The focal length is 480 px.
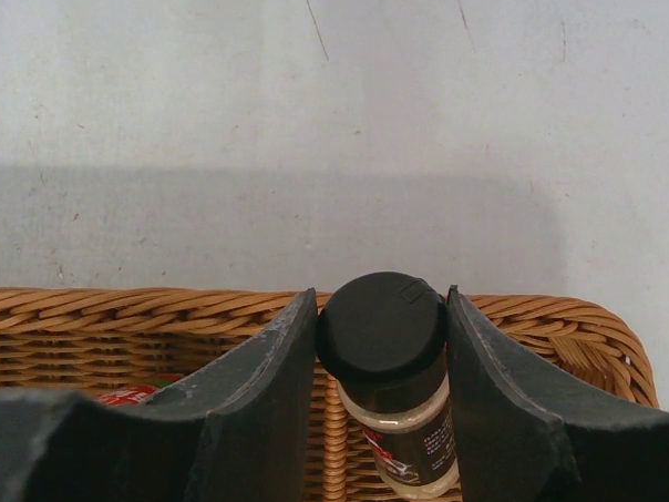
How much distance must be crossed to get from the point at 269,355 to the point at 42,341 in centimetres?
19.6

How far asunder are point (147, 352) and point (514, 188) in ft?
0.658

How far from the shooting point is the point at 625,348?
0.174 m

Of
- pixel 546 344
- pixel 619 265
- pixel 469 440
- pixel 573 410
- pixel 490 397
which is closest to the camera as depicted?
pixel 573 410

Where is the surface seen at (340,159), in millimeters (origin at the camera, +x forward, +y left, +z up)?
(249, -4, 48)

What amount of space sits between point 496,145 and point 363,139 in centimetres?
7.0

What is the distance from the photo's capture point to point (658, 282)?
0.768ft

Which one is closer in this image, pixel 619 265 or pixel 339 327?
pixel 339 327

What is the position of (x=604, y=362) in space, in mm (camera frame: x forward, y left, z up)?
(181, -109, -45)

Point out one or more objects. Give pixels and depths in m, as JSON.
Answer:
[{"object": "wicker tray", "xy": [47, 316], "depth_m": 0.191}, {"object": "tiny dark bottle", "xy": [381, 341], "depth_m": 0.125}]

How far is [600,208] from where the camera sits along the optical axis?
239mm

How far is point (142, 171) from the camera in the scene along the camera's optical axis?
255 millimetres

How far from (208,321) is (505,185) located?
0.160 meters

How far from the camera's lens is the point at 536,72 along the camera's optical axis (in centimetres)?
24.6

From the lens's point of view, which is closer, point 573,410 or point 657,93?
point 573,410

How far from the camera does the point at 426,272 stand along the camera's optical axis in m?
0.242

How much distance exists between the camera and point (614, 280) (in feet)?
0.773

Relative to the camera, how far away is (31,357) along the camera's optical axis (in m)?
0.243
